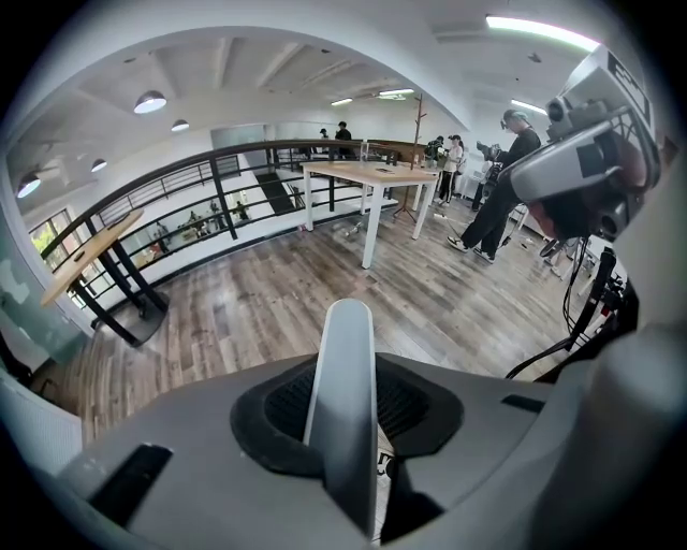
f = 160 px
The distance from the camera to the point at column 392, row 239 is 1.82 m.
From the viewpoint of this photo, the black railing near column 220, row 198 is 1.23 m away.
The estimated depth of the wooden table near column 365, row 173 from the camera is 0.97 m.
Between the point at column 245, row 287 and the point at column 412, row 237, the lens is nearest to the point at column 245, row 287.
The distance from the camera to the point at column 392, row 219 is 2.24 m.
